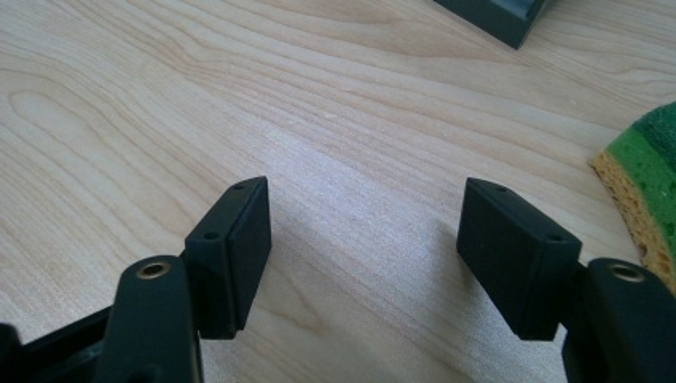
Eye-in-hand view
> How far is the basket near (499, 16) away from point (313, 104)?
9.1 centimeters.
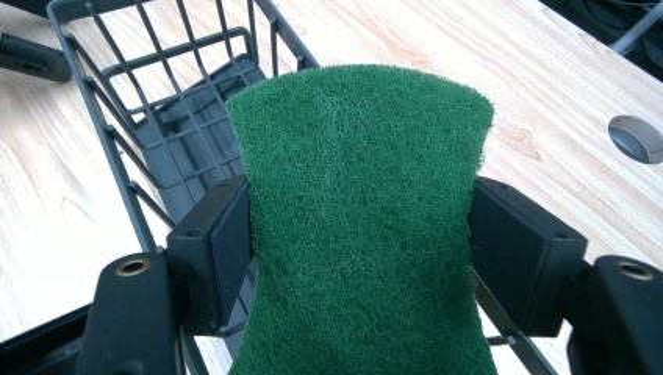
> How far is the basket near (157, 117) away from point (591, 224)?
30.6 centimeters.
